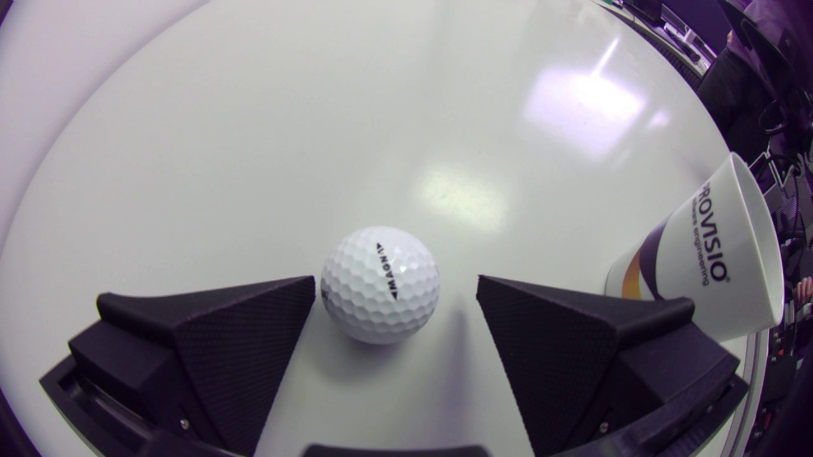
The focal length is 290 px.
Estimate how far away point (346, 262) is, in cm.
9.0
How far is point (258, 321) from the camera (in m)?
0.07
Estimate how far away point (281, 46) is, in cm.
21.3
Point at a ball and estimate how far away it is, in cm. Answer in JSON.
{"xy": [380, 284], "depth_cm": 8.5}
